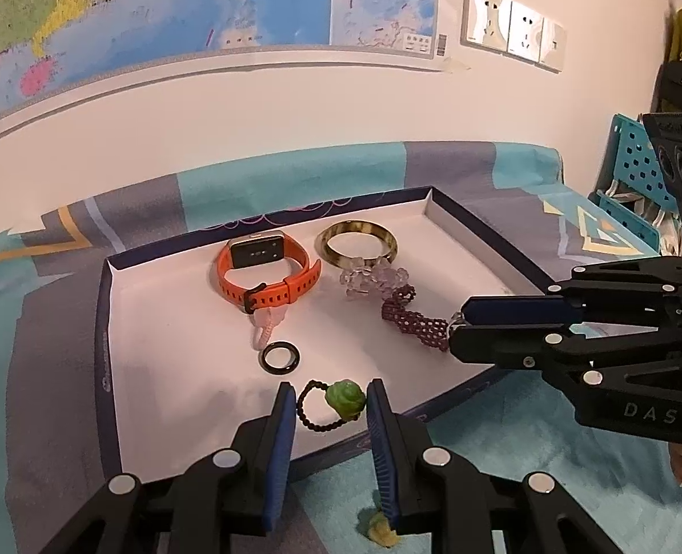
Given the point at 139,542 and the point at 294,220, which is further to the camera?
the point at 294,220

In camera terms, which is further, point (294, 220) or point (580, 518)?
point (294, 220)

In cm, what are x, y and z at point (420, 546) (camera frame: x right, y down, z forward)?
(3.8, 12.2, 12.3)

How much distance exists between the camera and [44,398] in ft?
0.502

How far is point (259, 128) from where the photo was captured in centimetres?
32.1

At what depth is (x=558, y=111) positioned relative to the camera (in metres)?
0.505

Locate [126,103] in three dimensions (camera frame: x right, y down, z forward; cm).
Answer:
(-18.7, -15.9, 24.2)

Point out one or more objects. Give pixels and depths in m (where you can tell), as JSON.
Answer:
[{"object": "green charm", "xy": [346, 398], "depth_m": 0.120}, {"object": "bangle", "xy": [356, 243]}, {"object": "orange watch", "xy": [269, 277]}, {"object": "black ring", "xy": [279, 358]}, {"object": "white tray", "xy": [166, 357], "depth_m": 0.192}]

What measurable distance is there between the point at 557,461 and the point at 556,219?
32.6 cm

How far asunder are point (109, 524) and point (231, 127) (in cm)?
33.1

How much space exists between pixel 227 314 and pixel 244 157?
18.2 cm

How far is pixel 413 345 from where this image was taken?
0.708 ft

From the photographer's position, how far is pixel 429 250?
0.299 m

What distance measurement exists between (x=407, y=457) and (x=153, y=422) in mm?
146

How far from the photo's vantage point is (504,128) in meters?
0.470

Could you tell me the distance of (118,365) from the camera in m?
0.180

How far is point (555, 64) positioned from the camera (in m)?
0.430

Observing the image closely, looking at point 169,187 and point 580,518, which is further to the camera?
point 169,187
